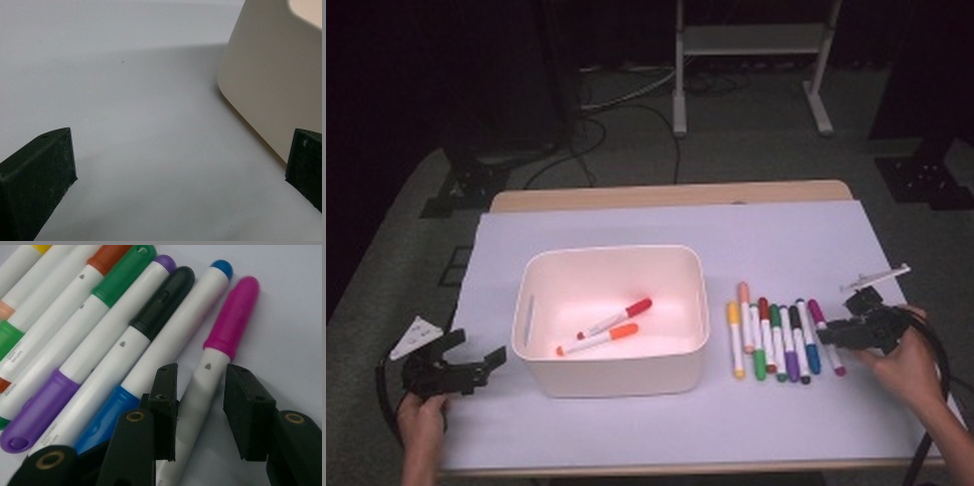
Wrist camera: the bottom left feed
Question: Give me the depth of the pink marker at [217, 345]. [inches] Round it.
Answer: 4 in

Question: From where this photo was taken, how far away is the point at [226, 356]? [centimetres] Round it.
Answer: 11 cm

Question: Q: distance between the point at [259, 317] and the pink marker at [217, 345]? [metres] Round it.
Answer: 0.03 m

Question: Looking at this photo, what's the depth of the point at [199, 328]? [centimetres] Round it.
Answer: 13 cm

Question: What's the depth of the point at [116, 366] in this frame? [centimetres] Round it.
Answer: 12 cm

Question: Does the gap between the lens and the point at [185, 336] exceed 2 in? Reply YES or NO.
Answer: YES

